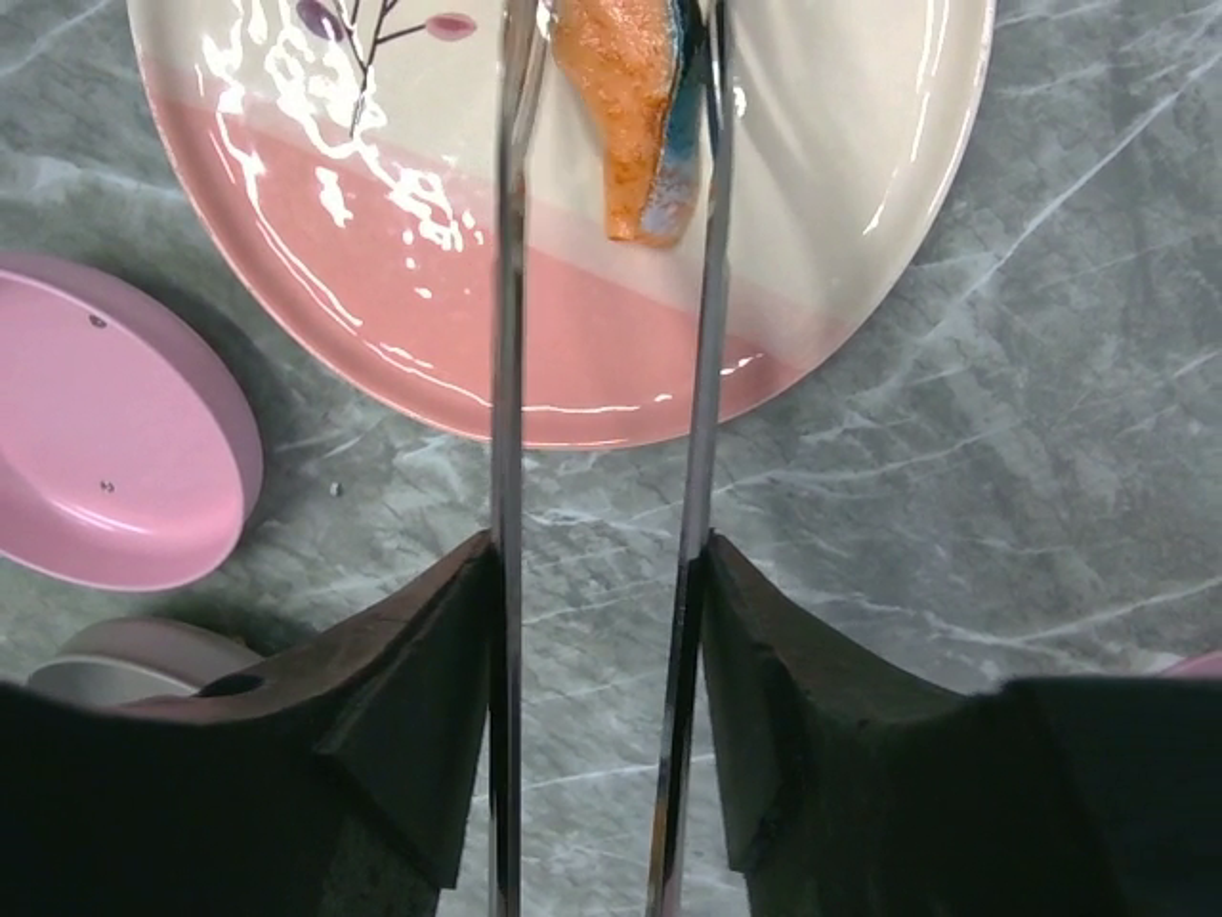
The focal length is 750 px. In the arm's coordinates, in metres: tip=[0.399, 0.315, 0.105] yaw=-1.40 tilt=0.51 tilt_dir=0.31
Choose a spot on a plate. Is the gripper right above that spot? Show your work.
Plate: at (128, 434)
Going straight down, the gripper lands at: (629, 424)
Gap right in the picture: about -0.163 m
Gap up in the picture: about -0.008 m
Picture right, in the arm's axes = (cos(yaw), sin(yaw)) = (cos(-1.40), sin(-1.40)) = (0.170, -0.985)
Picture up, in the arm's axes = (-sin(yaw), cos(yaw)) = (0.985, 0.170)
Move = gap right * picture right + gap up * picture up = -0.163 * (0.170, -0.985) + (-0.008) * (0.985, 0.170) = (-0.036, 0.159) m
Target = tip + move = (0.399, 0.315) + (-0.036, 0.159) = (0.363, 0.474) m
Length of the move = sqrt((-0.036)^2 + 0.159^2) = 0.163 m
Lined up (within 0.02 m)? 0.163 >= 0.02, so no
